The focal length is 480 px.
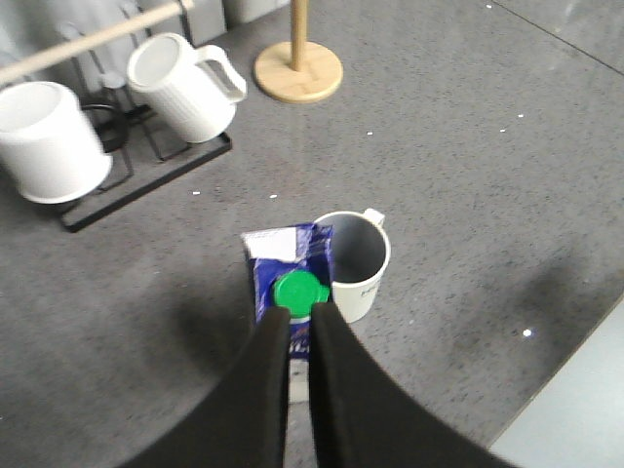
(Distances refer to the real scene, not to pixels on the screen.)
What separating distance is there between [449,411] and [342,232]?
19.6 cm

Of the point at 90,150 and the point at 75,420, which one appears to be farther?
the point at 90,150

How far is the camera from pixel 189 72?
496 millimetres

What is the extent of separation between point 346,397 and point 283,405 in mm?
18

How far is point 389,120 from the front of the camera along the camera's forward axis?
2.164 ft

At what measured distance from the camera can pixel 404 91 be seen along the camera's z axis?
69.0cm

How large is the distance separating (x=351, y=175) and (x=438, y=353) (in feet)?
0.797

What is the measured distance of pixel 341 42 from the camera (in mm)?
752

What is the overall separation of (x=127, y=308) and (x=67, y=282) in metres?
0.077

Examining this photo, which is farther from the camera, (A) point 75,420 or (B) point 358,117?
(B) point 358,117

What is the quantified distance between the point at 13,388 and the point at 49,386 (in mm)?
34

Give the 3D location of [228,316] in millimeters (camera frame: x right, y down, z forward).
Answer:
(-89, 110, 508)

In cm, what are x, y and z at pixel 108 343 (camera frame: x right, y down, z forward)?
(-20.7, 13.3, 48.8)

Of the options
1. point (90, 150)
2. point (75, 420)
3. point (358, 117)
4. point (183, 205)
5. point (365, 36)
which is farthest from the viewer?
point (365, 36)

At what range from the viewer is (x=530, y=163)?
0.608 m

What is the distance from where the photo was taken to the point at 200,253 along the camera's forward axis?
21.71 inches

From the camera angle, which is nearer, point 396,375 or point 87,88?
point 396,375

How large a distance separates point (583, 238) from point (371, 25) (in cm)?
45.1

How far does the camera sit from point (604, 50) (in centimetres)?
73.9

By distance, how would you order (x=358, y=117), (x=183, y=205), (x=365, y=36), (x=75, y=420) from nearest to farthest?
1. (x=75, y=420)
2. (x=183, y=205)
3. (x=358, y=117)
4. (x=365, y=36)

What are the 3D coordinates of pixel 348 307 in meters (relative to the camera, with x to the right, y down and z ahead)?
(0.035, 0.092, 0.462)

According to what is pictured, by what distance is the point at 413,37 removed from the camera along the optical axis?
752 mm

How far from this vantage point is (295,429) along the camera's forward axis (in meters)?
0.445
